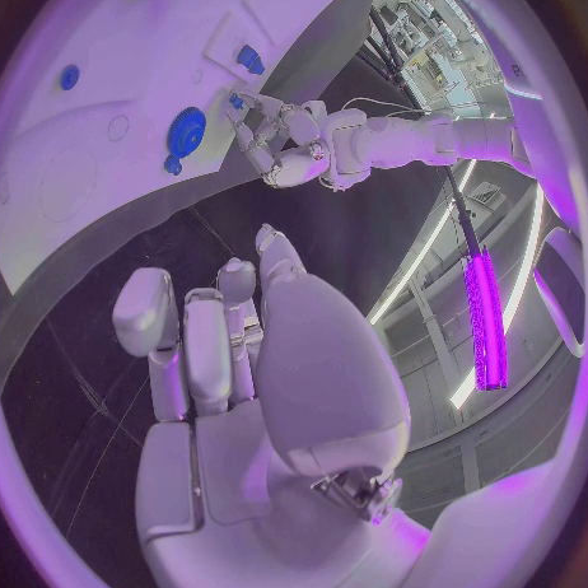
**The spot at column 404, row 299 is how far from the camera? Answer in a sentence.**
The range from the camera to the spot at column 404, row 299 is 2.44 m.

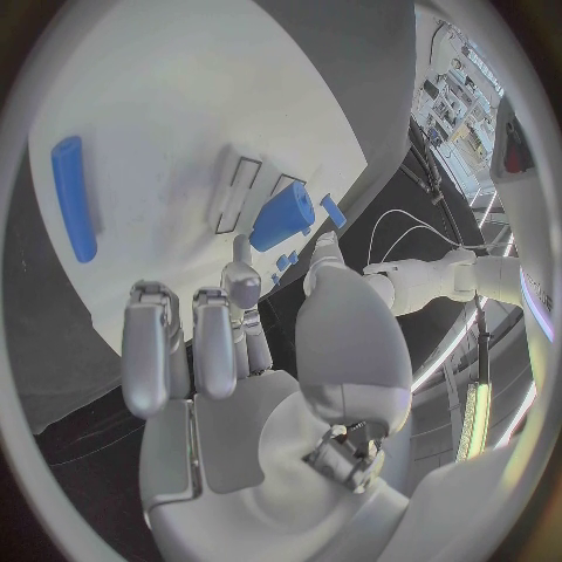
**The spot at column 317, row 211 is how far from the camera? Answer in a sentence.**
The range from the camera to the spot at column 317, row 211 is 0.26 m.

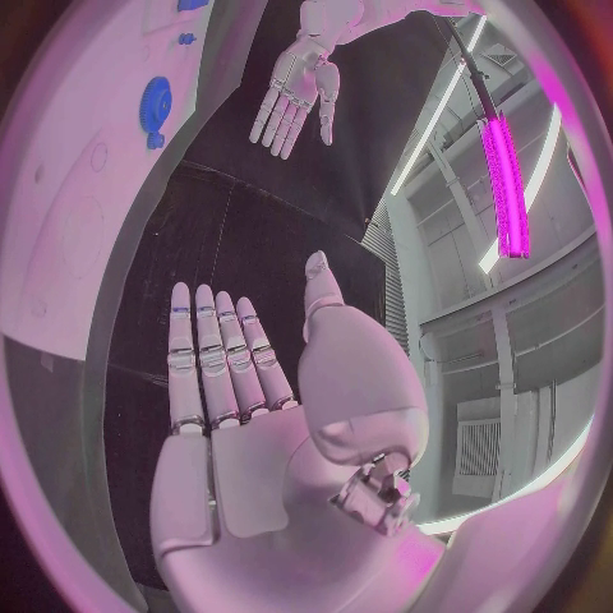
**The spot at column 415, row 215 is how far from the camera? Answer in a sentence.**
The range from the camera to the spot at column 415, row 215 is 2.18 m.

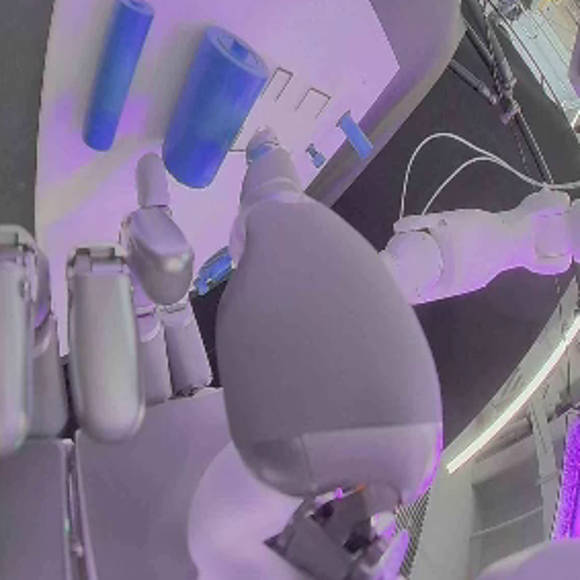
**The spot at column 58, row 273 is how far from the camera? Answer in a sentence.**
The range from the camera to the spot at column 58, row 273 is 0.14 m.

